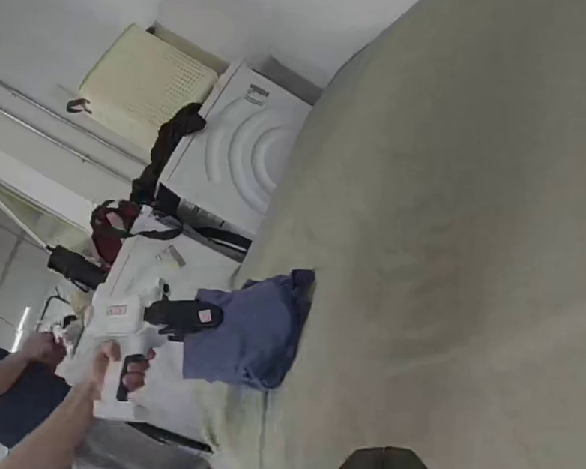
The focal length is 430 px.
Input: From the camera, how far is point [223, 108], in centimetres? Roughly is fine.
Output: I'd say 143 centimetres.
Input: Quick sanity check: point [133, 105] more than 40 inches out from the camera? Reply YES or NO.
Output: YES
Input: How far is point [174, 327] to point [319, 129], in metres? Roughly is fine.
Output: roughly 0.71 metres
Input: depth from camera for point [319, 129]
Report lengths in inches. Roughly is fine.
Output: It's about 45 inches away.
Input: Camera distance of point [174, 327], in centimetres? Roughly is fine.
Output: Close to 62 centimetres.
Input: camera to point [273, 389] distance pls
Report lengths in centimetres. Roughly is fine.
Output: Looks like 54 centimetres.
